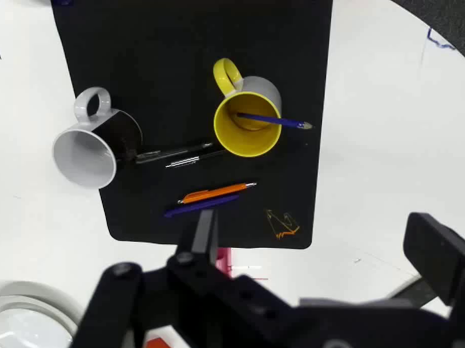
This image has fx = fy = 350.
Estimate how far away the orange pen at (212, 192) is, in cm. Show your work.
Real span ≈ 13.8 cm
Edges: (177, 201), (255, 182)
Apparent span = √((255 - 177)² + (201 - 182)²) = 80 px
Depth = focal length × real span / apparent span = 350 × 13.8 / 80 = 60.4 cm
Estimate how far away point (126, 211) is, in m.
0.613
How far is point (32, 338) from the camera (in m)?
0.807
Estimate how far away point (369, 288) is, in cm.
63.5
